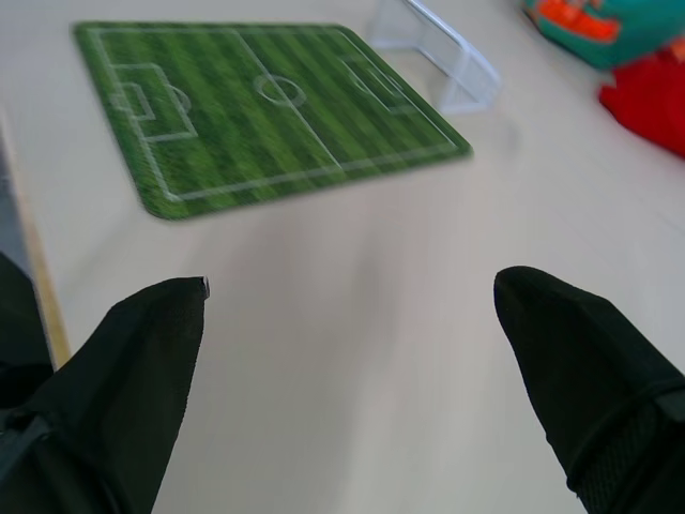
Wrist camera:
Tell me how far into the scene the mat seen at (257, 101) sits, measured from the camera. I need it in centimetres. A rough figure will do. Say it as you would aloud.
Answer:
Twenty-nine centimetres.
Which of the two, the spot at pixel (136, 342) or the spot at pixel (51, 194), is further from the camera?
Answer:
The spot at pixel (51, 194).
Camera-to-spot at pixel (309, 87) range (centimetres)? A rough figure will do. Say it as you would aloud.
Answer:
Thirty-one centimetres.
distance camera the spot at pixel (639, 116)
I need it in centimetres. A rough figure will do. Say it as you would aloud.
Answer:
Forty-one centimetres.
